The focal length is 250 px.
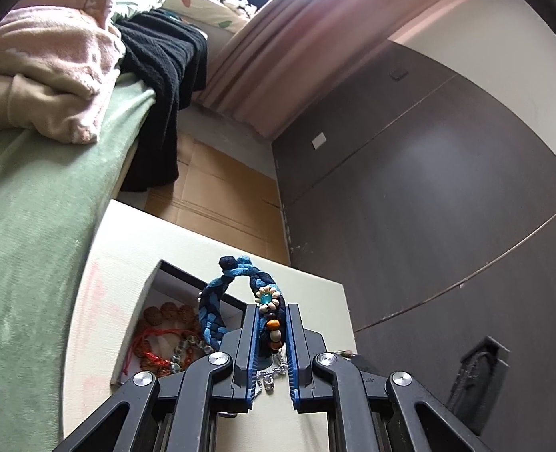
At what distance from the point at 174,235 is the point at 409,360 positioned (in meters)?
0.699

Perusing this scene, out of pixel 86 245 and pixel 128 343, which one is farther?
pixel 86 245

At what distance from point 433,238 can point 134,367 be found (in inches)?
31.32

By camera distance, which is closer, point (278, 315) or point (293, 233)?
point (278, 315)

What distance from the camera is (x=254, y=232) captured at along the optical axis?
3.542 ft

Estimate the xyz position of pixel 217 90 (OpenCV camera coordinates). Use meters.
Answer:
(-0.349, -0.806, 1.265)

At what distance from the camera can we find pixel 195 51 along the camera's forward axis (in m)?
0.742

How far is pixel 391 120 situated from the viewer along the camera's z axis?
950 mm

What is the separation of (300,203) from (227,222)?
0.405 meters

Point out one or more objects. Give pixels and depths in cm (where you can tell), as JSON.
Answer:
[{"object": "braided blue bracelet", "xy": [228, 289]}, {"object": "open box", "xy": [173, 313], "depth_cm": 20.4}]

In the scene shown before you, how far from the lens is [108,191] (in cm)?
28.2

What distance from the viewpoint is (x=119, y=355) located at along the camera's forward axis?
0.158 m

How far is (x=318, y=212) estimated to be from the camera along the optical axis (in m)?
1.108

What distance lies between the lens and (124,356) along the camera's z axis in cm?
15.2

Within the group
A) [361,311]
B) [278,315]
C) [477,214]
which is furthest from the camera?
[361,311]

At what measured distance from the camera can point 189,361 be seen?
198 mm

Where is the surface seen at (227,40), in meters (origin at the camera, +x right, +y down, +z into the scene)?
(-0.273, -1.059, 1.081)

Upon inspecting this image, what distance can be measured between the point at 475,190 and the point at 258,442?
83.5 centimetres
